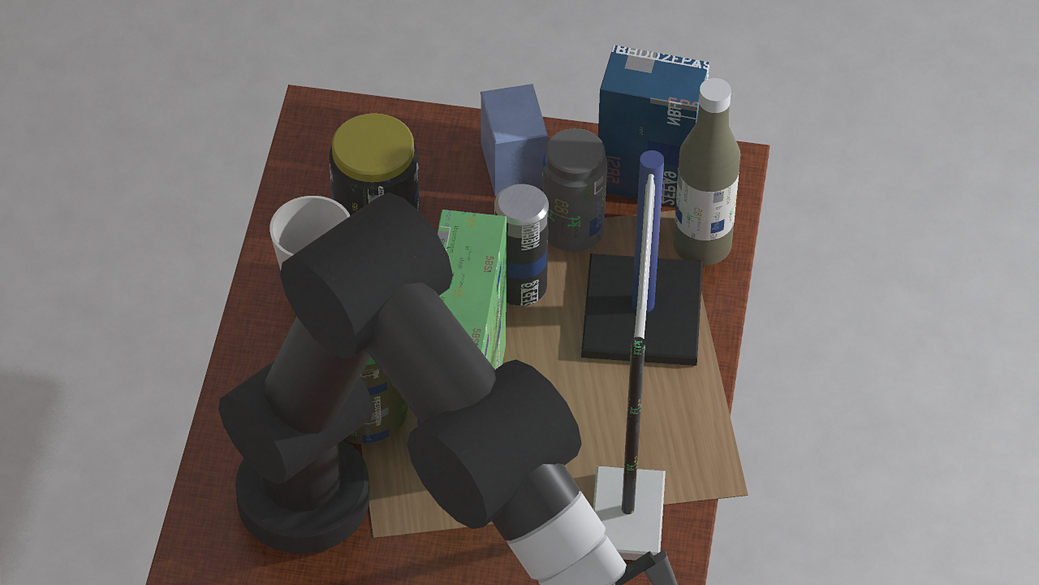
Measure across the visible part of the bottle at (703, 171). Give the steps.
Actual span ≈ 5.8 cm
Opposite edges: (679, 169), (738, 174)
Apparent span = √((738 - 679)² + (174 - 169)²) = 59 px
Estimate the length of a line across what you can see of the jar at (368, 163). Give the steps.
Actual span ≈ 8.9 cm
Opposite edges: (329, 166), (418, 160)
Apparent span = √((418 - 329)² + (166 - 160)²) = 89 px
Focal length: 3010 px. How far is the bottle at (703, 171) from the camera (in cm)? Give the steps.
Distance = focal length × actual span / apparent span = 3010 × 5.8 / 59 = 295.9 cm
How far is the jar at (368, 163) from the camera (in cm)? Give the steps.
Distance = focal length × actual span / apparent span = 3010 × 8.9 / 89 = 301.0 cm
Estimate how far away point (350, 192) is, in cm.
301.3
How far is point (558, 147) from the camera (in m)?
2.977
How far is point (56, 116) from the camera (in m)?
4.079
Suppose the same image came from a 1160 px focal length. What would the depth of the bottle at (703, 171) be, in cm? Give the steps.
Distance = focal length × actual span / apparent span = 1160 × 5.8 / 59 = 114.0 cm
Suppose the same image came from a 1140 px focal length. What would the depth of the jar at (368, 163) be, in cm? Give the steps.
Distance = focal length × actual span / apparent span = 1140 × 8.9 / 89 = 114.0 cm
